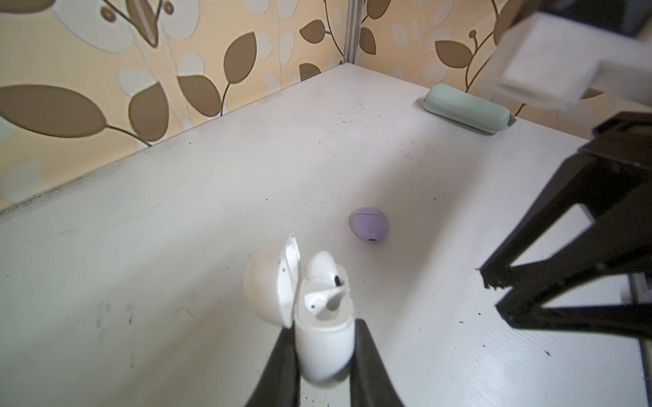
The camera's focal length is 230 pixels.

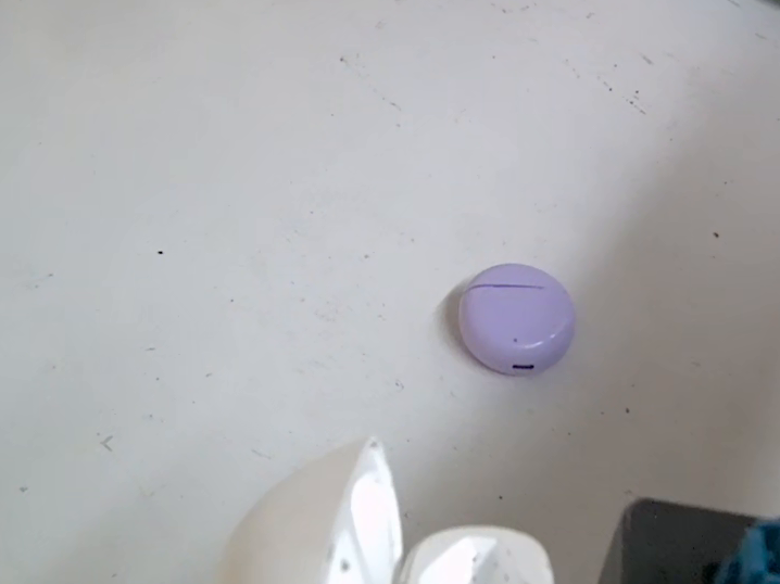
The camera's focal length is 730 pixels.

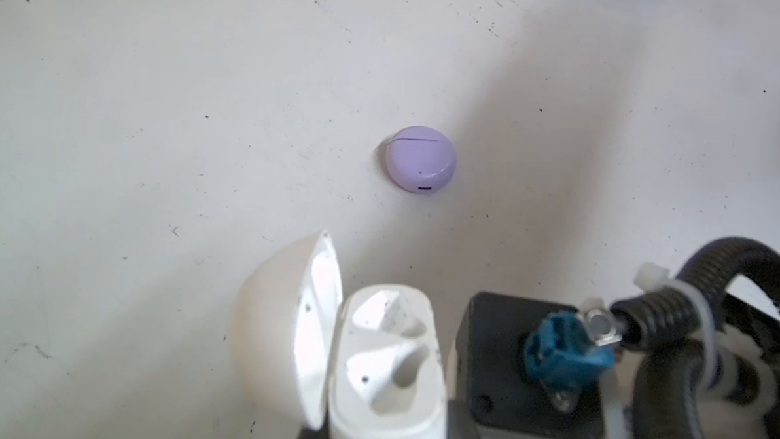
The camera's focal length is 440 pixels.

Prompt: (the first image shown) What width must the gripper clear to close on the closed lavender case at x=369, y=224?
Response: Around 5 cm, I'd say.

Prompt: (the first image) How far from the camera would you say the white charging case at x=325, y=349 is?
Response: The camera is 7 cm from the white charging case at x=325, y=349.

